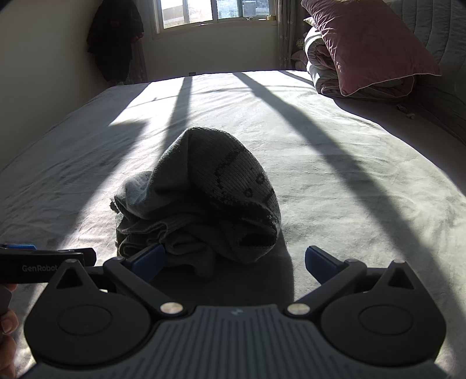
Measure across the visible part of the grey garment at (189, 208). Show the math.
True span ≈ 12.4 cm
Edges: (155, 167), (232, 260)
Apparent span = √((232 − 155)² + (260 − 167)²) = 121 px
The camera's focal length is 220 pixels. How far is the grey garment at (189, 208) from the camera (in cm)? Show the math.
Depth = focal length × true span / apparent span = 220 × 12.4 / 121 = 22.5 cm
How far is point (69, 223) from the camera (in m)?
0.310
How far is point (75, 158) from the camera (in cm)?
51.5
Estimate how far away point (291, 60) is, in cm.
191.7
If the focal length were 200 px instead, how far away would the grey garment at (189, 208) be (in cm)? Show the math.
Depth = focal length × true span / apparent span = 200 × 12.4 / 121 = 20.5 cm
